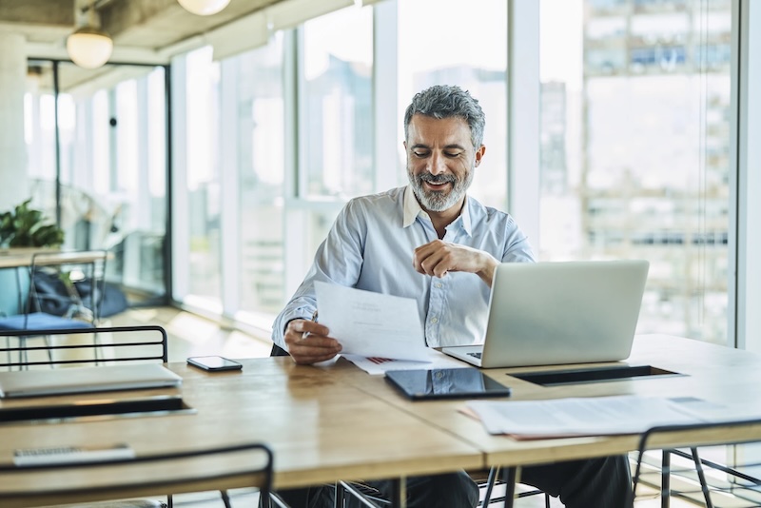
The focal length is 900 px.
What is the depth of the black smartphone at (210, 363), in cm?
207.2
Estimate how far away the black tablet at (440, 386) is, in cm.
182.4
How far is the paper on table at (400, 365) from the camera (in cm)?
208.2
